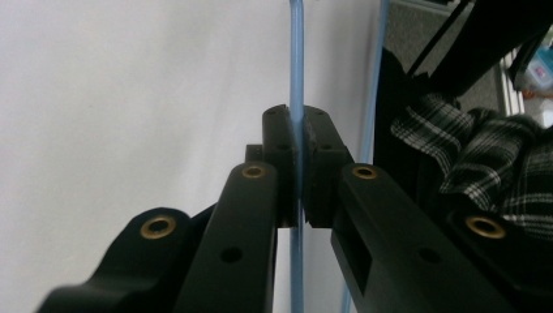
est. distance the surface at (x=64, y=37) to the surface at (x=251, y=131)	18 cm
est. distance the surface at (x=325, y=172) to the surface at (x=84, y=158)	20 cm
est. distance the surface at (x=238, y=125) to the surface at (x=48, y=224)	15 cm
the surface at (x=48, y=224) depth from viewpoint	19 cm
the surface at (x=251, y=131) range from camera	23 cm
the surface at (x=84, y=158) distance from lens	21 cm
